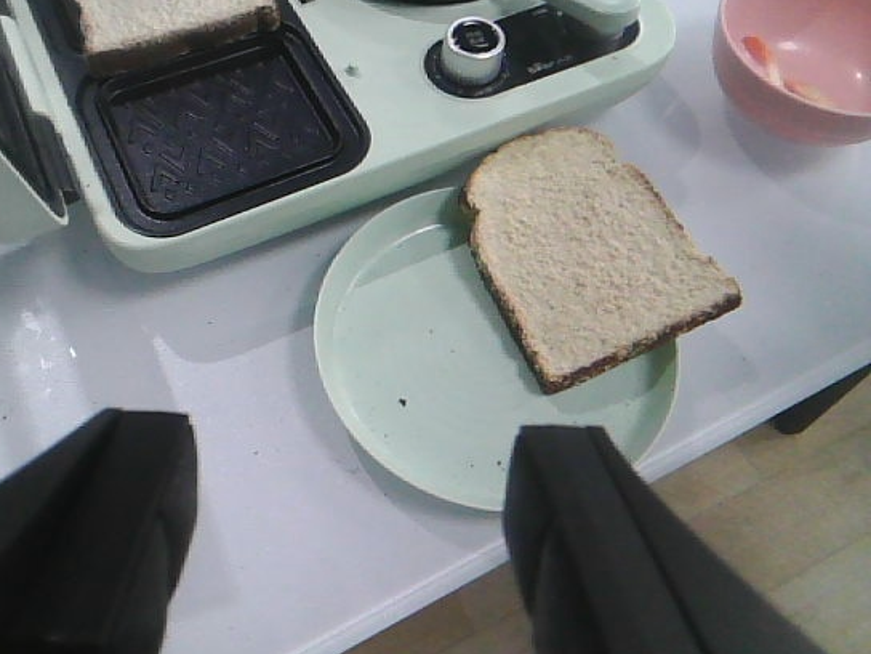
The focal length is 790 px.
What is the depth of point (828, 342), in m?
0.43
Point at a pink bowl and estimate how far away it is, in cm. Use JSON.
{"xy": [804, 7], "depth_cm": 51.8}
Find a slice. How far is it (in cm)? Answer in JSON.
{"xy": [594, 274], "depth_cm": 42.7}
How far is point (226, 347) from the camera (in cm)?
42.0
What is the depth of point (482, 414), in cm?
40.4
